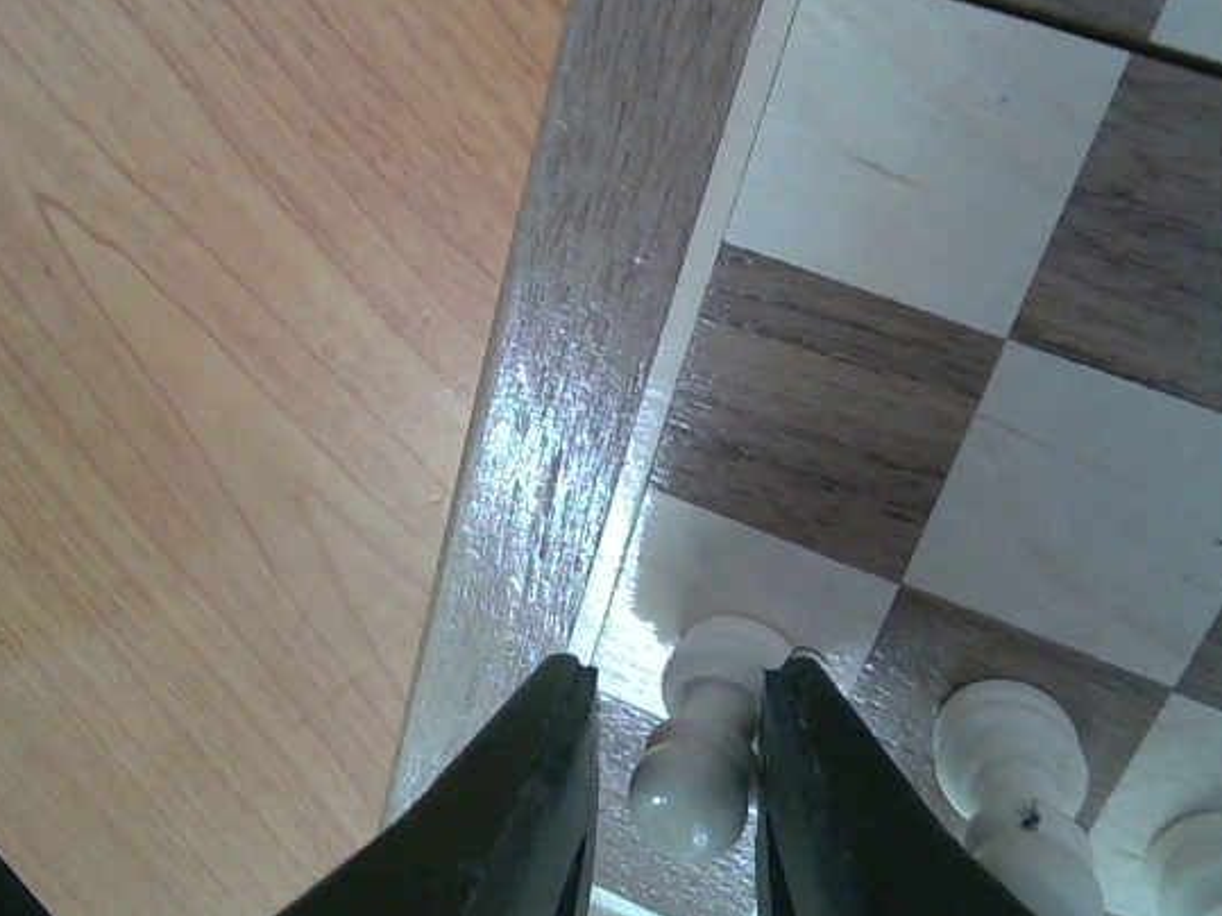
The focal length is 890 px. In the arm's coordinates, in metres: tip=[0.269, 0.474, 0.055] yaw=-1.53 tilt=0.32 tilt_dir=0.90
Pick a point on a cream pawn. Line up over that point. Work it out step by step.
Cream pawn: pixel (697, 787)
Spot straight below the gripper: (686, 705)
Gap right in the image ≈ 0.005 m
Gap up in the image ≈ 0.000 m
Image right, in the arm's axes = (cos(yaw), sin(yaw)) = (cos(-1.53), sin(-1.53)) = (0.041, -0.999)
Image up, in the arm's axes = (-sin(yaw), cos(yaw)) = (0.999, 0.041)
Move = gap right × image right + gap up × image up = 0.005 × (0.041, -0.999) + 0.000 × (0.999, 0.041) = (0.000, -0.005) m
Goal = tip + move = (0.269, 0.474) + (0.000, -0.005) = (0.269, 0.469) m
Distance to move = √(0.000² + (-0.005)²) = 0.005 m
Lined up to begin with (within 0.02 m)? 0.005 < 0.02, so yes
